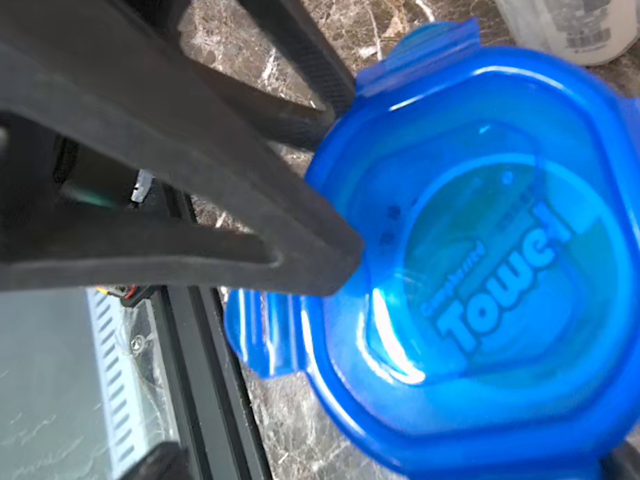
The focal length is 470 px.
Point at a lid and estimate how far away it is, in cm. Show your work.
Pixel: (485, 358)
Endpoints: (377, 459), (598, 80)
Span in the image = √((598 - 377)² + (459 - 80)²) = 439 px
True span ≈ 8.3 cm
Distance from the camera = focal length · true span / span in the image = 470 · 8.3 / 439 = 8.9 cm
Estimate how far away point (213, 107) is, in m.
0.076
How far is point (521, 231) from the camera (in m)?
0.093
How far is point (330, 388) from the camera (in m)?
0.102
